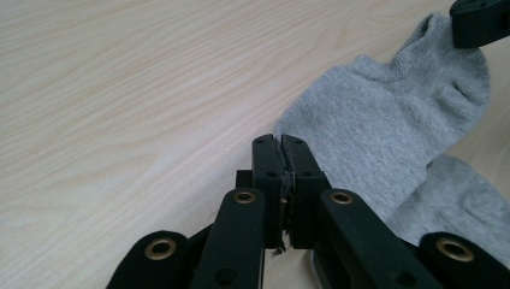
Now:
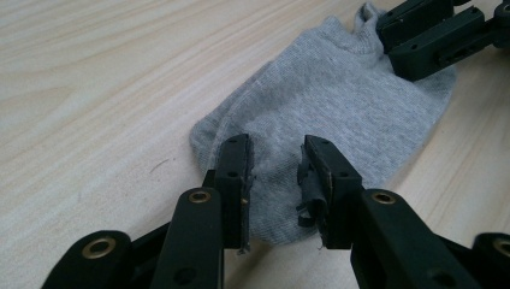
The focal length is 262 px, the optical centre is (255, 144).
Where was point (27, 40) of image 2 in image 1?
[127, 119]
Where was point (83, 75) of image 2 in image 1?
[163, 144]
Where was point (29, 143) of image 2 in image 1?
[131, 195]
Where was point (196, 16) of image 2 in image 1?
[240, 95]
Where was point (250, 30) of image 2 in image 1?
[280, 106]
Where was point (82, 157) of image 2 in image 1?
[164, 205]
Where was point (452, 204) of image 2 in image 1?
hidden
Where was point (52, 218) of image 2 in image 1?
hidden
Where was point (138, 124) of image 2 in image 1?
[200, 182]
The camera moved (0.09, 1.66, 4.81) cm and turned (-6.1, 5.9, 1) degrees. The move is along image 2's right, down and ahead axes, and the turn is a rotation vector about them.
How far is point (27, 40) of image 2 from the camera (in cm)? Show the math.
Same point in image 1: (127, 119)
Lens distortion: small
Without the rotation = (127, 119) rotated by (6.1, -5.9, -1) degrees = (88, 91)
Parallax in x = 88 − 27 = 61 px
Pixels from centre = 88 − 255 = -167 px
Depth = (focal length × move right − pixels from centre × move ahead) / parallax = (262 × 0.09 − (-167) × 4.81) / 61 = (23.58 − (-803.27)) / 61 = 826.85 / 61 = 13.6 cm
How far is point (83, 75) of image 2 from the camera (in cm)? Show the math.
Same point in image 1: (163, 144)
Lens distortion: small
Without the rotation = (163, 144) rotated by (6.1, -5.9, -1) degrees = (131, 117)
Parallax in x = 131 − 83 = 48 px
Pixels from centre = 131 − 255 = -124 px
Depth = (focal length × move right − pixels from centre × move ahead) / parallax = (262 × 0.09 − (-124) × 4.81) / 48 = (23.58 − (-596.44)) / 48 = 620.02 / 48 = 12.9 cm
